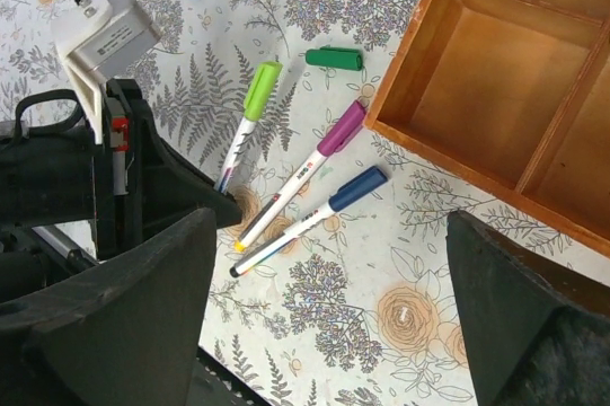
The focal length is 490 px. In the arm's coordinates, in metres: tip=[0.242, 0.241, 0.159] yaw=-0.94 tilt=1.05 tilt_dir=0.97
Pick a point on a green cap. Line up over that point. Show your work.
Green cap: pixel (267, 71)
Going straight down, the gripper lands at: (470, 210)
Error right in the picture: about -0.121 m
Error up in the picture: about 0.089 m
Picture right, in the arm's axes = (cos(yaw), sin(yaw)) = (cos(-0.94), sin(-0.94)) = (0.590, -0.808)
Picture up, in the arm's axes = (-sin(yaw), cos(yaw)) = (0.808, 0.590)
Move = error right * picture right + error up * picture up = -0.121 * (0.590, -0.808) + 0.089 * (0.808, 0.590) = (0.001, 0.150) m
New position = tip + move = (0.242, 0.241) + (0.001, 0.150) = (0.243, 0.391) m
Length of the move = sqrt(0.001^2 + 0.150^2) = 0.150 m
Already lined up (within 0.02 m)? 0.150 >= 0.02, so no
